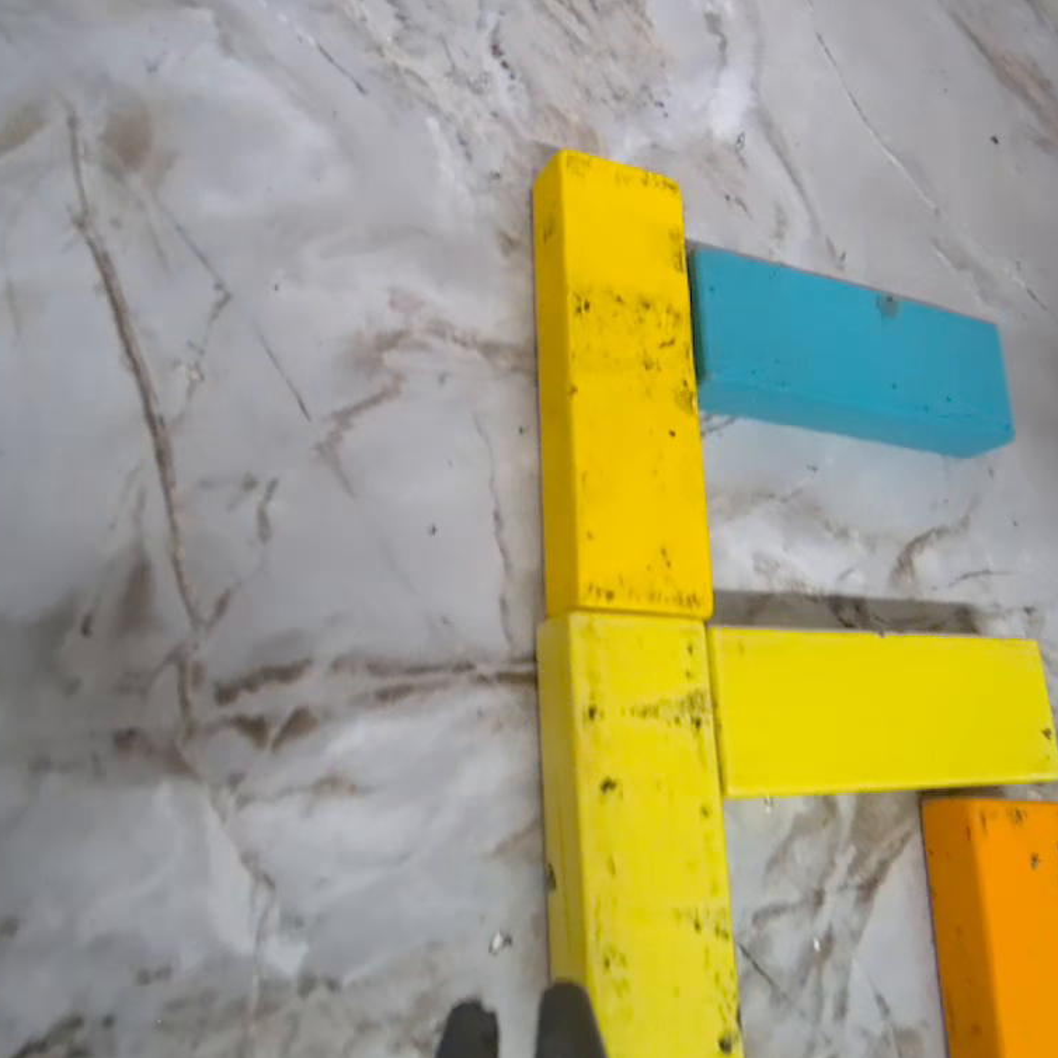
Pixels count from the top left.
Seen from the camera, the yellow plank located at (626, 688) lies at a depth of 168 mm.
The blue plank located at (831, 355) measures 33 mm across.
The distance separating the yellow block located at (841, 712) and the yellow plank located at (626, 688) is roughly 48 mm.
